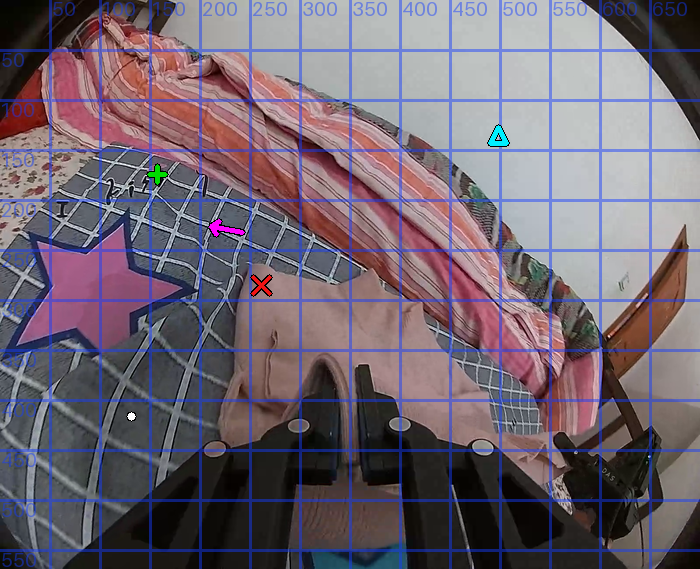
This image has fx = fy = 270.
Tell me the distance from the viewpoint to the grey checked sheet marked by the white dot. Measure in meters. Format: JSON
{"result_m": 0.116}

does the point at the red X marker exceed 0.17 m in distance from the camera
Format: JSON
{"result": true}

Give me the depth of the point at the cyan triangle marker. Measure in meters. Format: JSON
{"result_m": 0.505}

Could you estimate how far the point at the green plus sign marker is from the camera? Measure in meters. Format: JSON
{"result_m": 0.237}

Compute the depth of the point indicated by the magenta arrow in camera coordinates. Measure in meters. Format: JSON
{"result_m": 0.276}

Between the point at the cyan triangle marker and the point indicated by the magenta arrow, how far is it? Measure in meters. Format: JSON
{"result_m": 0.683}

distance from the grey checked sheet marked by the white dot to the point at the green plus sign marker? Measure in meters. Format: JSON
{"result_m": 0.272}

